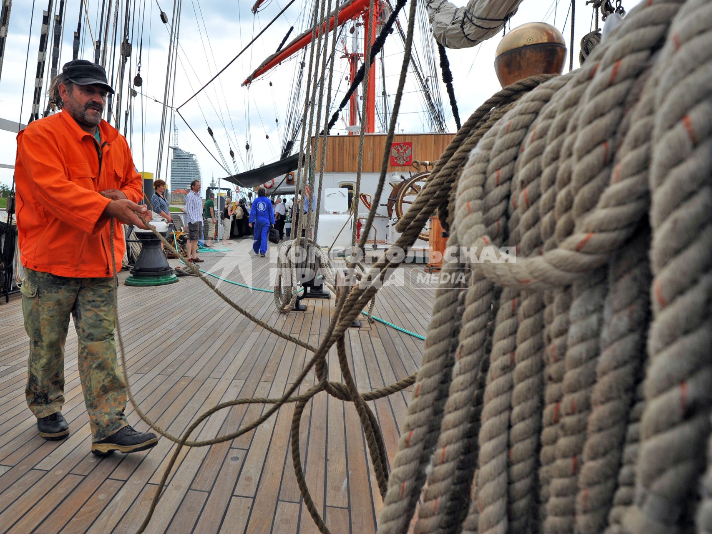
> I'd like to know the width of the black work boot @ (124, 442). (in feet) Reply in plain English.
Around 0.4 ft, I'd say.
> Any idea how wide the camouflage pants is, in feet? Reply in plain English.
1.3 ft wide.
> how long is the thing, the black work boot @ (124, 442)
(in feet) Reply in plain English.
About 1.0 ft.
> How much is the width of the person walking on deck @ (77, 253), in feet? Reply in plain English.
1.9 ft
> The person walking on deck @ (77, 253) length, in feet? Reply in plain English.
Best guess, 5.7 ft.
